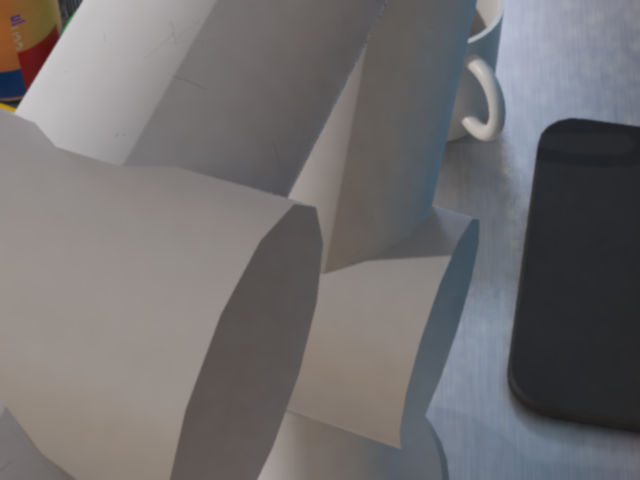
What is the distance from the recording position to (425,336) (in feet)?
1.827

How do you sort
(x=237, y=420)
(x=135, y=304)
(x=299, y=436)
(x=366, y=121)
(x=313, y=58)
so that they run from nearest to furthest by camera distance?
1. (x=135, y=304)
2. (x=237, y=420)
3. (x=313, y=58)
4. (x=366, y=121)
5. (x=299, y=436)

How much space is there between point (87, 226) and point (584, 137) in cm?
61.6

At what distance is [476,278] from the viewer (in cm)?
85.7

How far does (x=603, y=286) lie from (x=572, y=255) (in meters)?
0.028

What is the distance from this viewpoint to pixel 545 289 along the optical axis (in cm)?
84.0

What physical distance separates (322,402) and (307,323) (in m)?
0.170

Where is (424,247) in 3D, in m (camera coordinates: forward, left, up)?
(0.562, -0.041, -0.003)

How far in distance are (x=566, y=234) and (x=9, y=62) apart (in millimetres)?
367

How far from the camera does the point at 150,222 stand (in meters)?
0.340

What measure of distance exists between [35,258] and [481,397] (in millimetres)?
506

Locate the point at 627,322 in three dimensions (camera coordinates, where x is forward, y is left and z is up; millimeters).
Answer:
(825, -177, -48)

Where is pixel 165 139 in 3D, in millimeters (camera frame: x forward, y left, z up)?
(364, 39, 26)

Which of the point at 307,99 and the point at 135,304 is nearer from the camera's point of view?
the point at 135,304

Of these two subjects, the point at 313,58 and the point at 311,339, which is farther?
the point at 311,339

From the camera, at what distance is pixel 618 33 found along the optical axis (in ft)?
3.211

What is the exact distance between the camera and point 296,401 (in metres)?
0.584

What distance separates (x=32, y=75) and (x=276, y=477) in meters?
0.374

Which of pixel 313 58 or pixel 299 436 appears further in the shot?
pixel 299 436

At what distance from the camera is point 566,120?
91.8cm

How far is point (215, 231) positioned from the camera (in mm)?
338

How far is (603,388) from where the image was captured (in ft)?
2.622

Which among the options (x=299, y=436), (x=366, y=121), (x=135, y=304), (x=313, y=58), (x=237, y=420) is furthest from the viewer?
(x=299, y=436)
